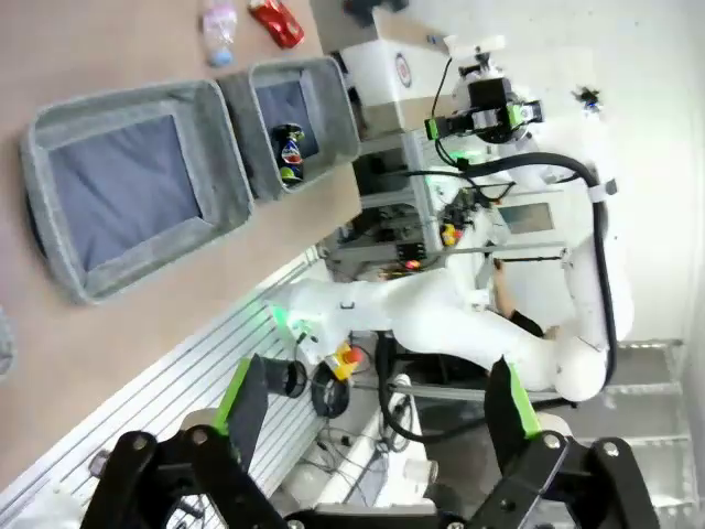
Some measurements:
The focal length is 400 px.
The distance from the camera to the surface at [404, 496] is 125 centimetres.
Looking through the camera, the surface at [382, 214] is about 253 centimetres away.
Of the surface at [339, 285] and the surface at [159, 95], the more distant from the viewpoint is the surface at [339, 285].
